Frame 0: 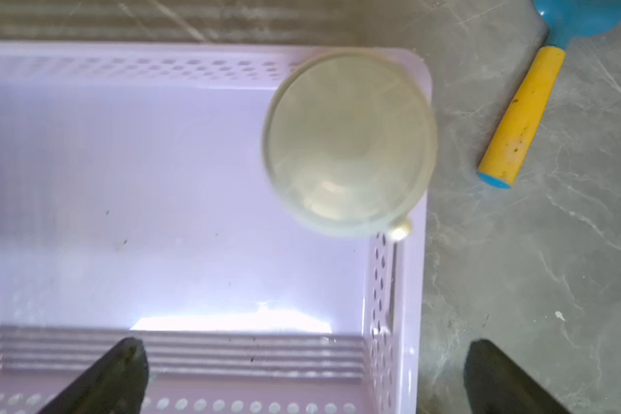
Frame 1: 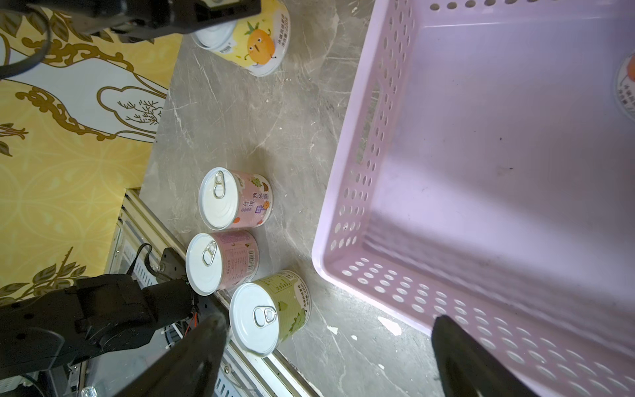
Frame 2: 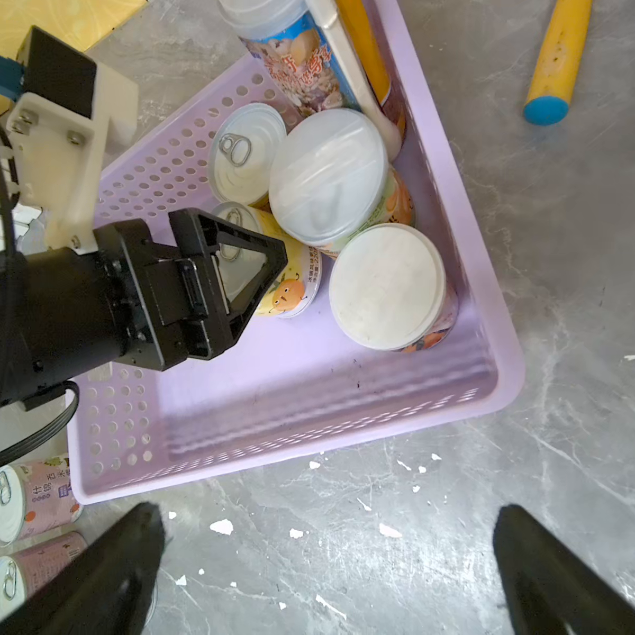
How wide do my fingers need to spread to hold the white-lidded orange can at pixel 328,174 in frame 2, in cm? 7.7 cm.
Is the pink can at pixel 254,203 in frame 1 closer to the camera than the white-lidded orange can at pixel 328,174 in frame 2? No.
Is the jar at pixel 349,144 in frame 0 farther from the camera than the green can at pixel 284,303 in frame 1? No.
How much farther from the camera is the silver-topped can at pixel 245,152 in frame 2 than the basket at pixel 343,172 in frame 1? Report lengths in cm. 9.3 cm.
